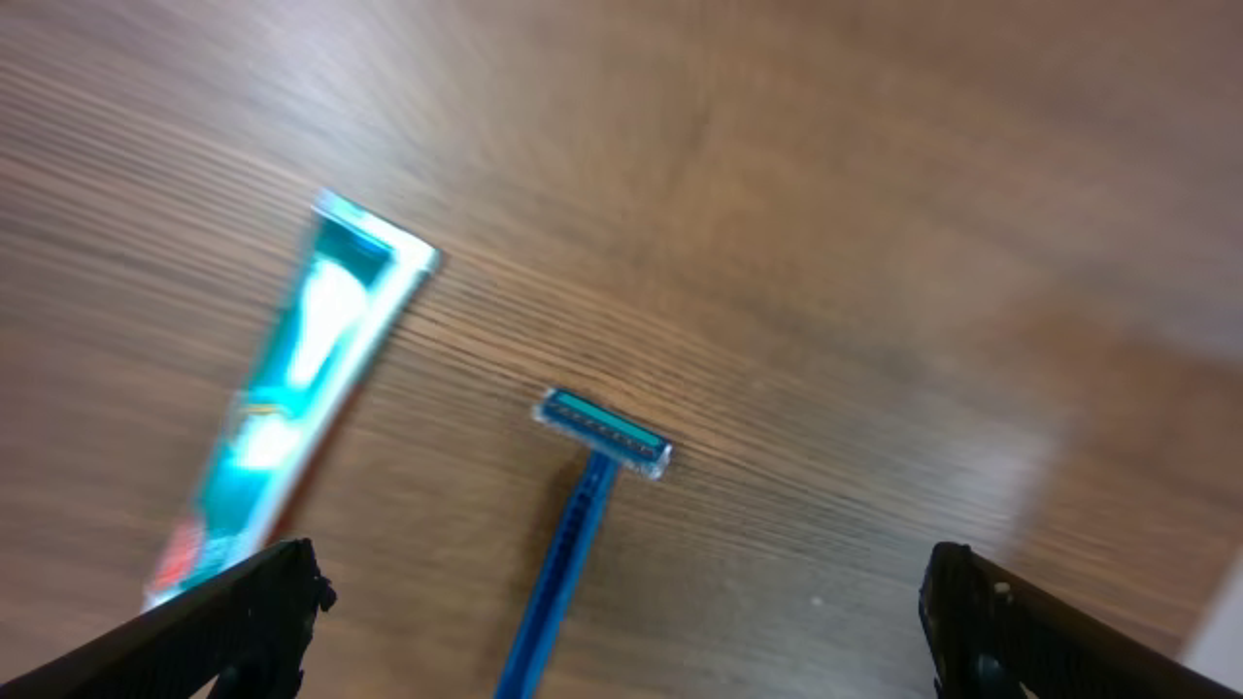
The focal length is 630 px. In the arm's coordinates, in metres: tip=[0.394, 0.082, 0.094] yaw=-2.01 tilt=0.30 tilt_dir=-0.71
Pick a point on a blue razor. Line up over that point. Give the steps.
Blue razor: at (628, 445)
Where the gripper would land: (592, 402)
Gap right in the picture ≈ 0.011 m
Gap up in the picture ≈ -0.014 m
Picture right, in the arm's axes = (cos(yaw), sin(yaw)) = (cos(-2.01), sin(-2.01)) = (-0.425, -0.905)
Picture up, in the arm's axes = (-sin(yaw), cos(yaw)) = (0.905, -0.425)
Move = gap right * picture right + gap up * picture up = 0.011 * (-0.425, -0.905) + (-0.014) * (0.905, -0.425) = (-0.017, -0.004) m
New position = tip + move = (0.394, 0.082) + (-0.017, -0.004) = (0.377, 0.078) m
Distance to move = sqrt((-0.017)^2 + (-0.004)^2) = 0.017 m
Lined up before the move (within 0.02 m)? 0.017 < 0.02, so yes
